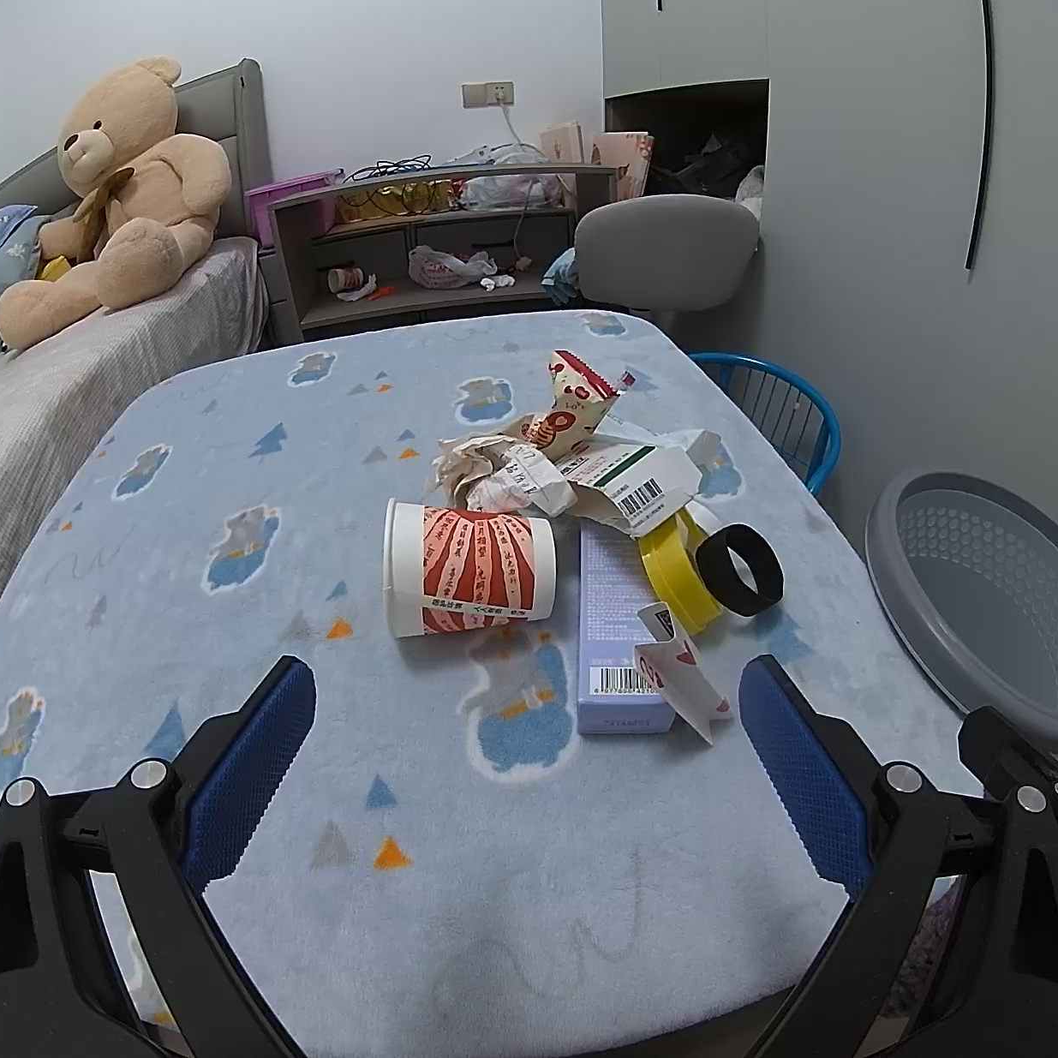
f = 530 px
Grasp planning: width of the red-and-white paper cup located at (455, 568) (centimeters)? Answer in a sentence. Measured across, the red-and-white paper cup located at (455, 568) comes to 5.7 centimeters.
please estimate depth for the teddy bear located at (150, 186)
Use centimeters. Answer in a sentence. The distance from the camera to the teddy bear located at (150, 186) is 90.3 centimeters.
What's the physical length of the red-and-white paper cup located at (455, 568) (centimeters)? Answer in a sentence. The span of the red-and-white paper cup located at (455, 568) along its longest direction is 8.0 centimeters.
